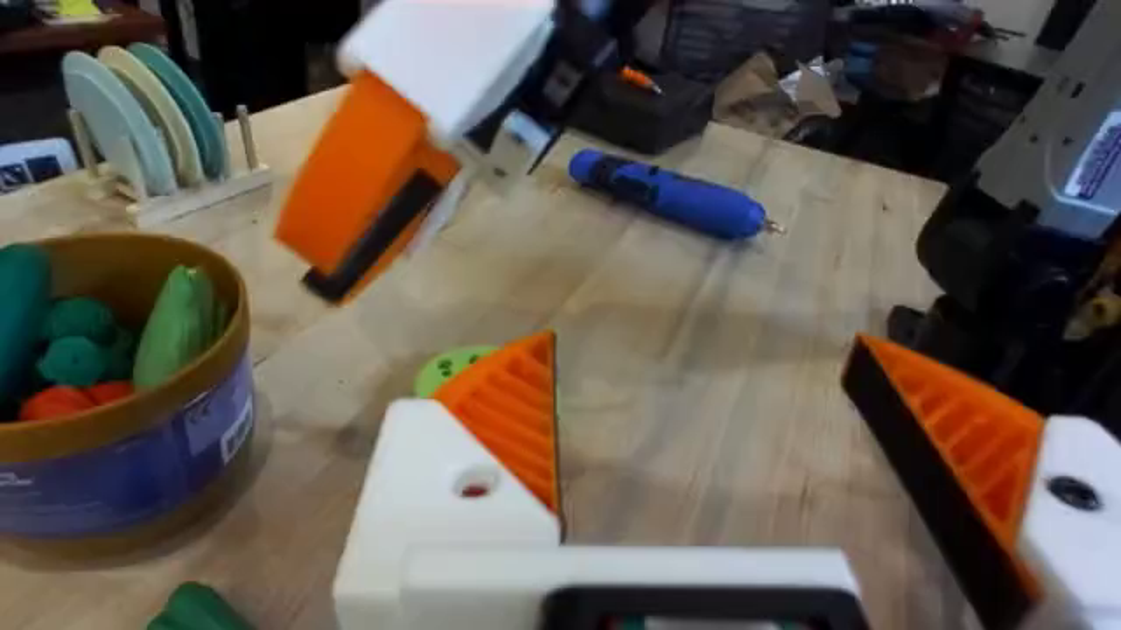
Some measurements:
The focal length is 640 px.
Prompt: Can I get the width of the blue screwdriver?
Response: ~0.045 meters.

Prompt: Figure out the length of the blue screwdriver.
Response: ~0.233 meters.

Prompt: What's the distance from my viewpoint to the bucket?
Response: ~0.249 meters.

